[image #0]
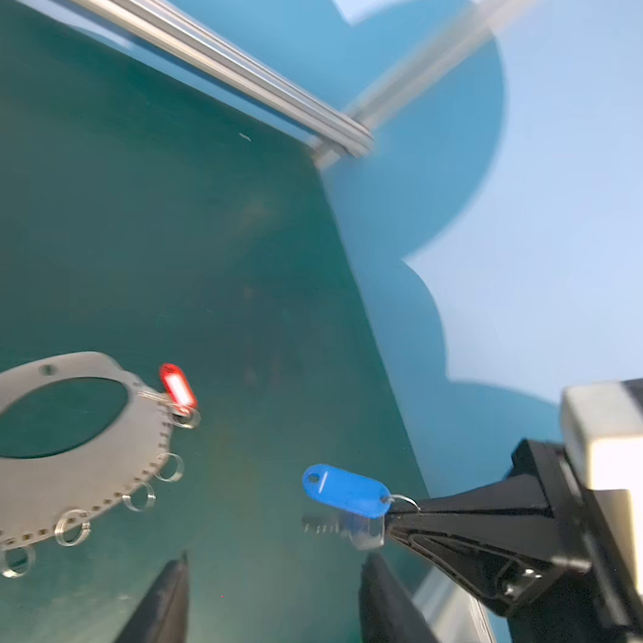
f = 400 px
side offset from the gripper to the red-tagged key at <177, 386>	left 9 cm
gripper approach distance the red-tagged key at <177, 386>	27 cm
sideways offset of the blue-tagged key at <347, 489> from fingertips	right 4 cm
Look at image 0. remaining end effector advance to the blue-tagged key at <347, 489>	10 cm
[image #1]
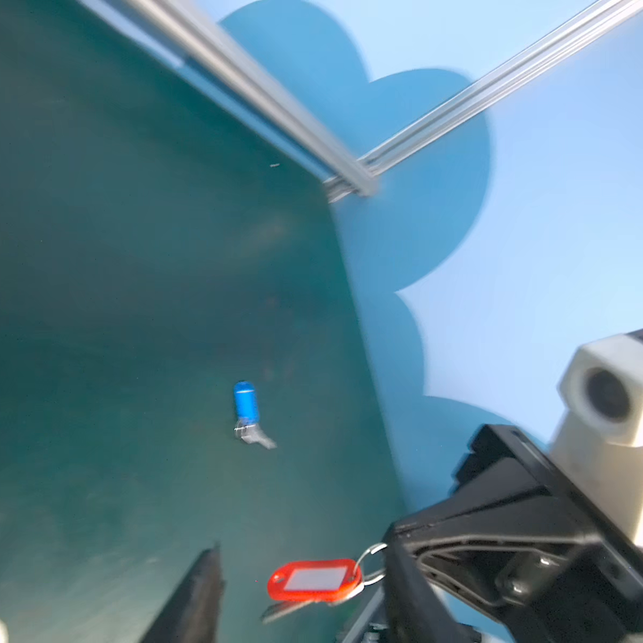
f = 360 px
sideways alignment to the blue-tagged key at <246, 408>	left 6 cm
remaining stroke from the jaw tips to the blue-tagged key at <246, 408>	28 cm
